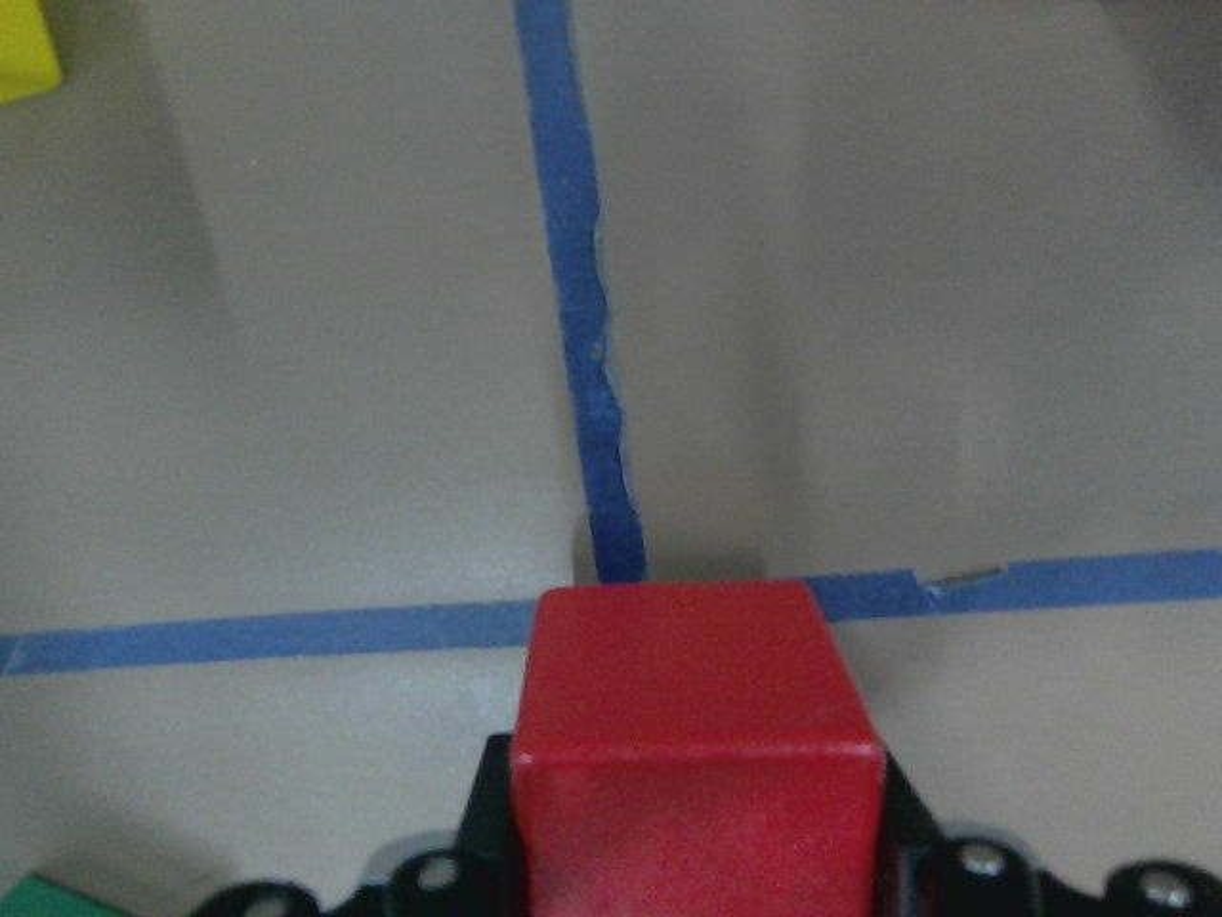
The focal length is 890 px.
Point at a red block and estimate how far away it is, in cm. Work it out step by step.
Position in the image: (701, 763)
Edges: (514, 749), (883, 749)
Span in pixels = 883 - 514 = 369 px
Actual span ~ 4.9 cm
Depth = focal length * actual span / span in pixels = 890 * 4.9 / 369 = 11.8 cm
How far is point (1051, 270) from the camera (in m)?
0.145
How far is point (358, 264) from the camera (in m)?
0.159
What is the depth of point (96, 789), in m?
0.205
